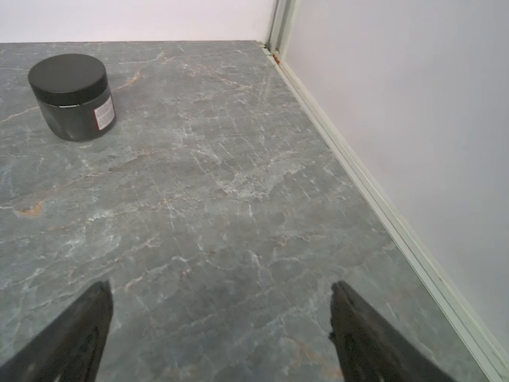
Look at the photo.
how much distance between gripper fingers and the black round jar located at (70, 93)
Around 8.6 inches.
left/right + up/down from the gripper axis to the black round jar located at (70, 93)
Left: 5.4 inches, then up: 1.2 inches.
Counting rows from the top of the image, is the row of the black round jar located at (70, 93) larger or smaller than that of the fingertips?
Smaller.
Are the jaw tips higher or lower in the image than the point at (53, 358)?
Higher.
